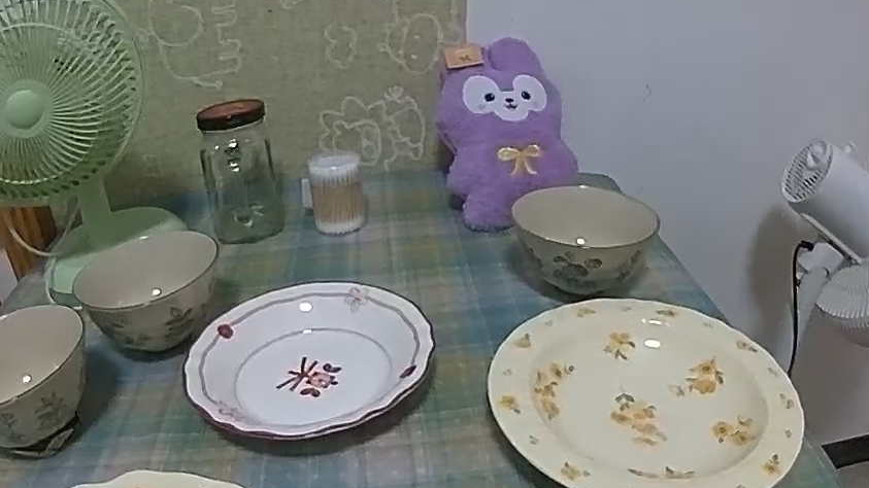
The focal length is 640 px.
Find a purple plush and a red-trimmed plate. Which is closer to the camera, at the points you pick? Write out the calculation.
Purple plush: pixel (499, 110), depth ≈ 62.3 cm
Red-trimmed plate: pixel (304, 361), depth ≈ 46.1 cm
Compare the depths: 46.1 < 62.3
Closer to the camera: red-trimmed plate
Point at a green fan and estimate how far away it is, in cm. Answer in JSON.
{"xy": [35, 73], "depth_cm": 40.9}
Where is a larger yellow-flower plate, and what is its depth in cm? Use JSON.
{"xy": [647, 408], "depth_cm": 41.4}
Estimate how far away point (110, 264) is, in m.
0.487
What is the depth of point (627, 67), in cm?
71.0
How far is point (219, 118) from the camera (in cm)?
56.4
